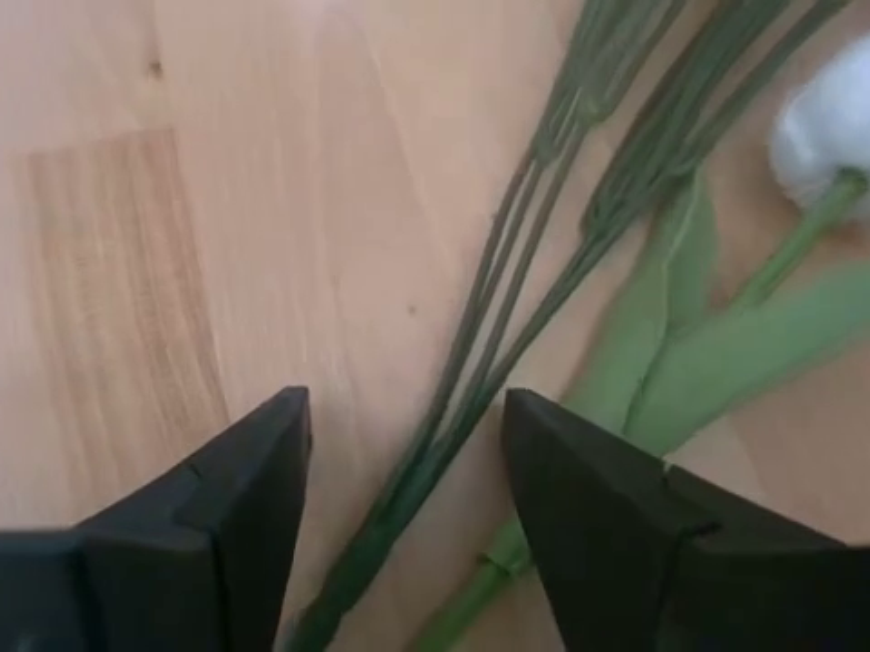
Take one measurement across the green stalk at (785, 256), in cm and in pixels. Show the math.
Physical size ≈ 3.4 cm
Edges: (737, 311), (862, 172)
Apparent size = √((862 - 737)² + (311 - 172)²) = 187 px
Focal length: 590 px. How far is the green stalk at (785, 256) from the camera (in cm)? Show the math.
Depth = focal length · physical size / apparent size = 590 · 3.4 / 187 = 10.7 cm
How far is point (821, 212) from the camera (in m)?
0.12
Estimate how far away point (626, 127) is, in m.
0.13
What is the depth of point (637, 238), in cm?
12.3
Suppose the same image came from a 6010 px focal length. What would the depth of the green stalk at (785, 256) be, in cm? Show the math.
Depth = focal length · physical size / apparent size = 6010 · 3.4 / 187 = 109.3 cm
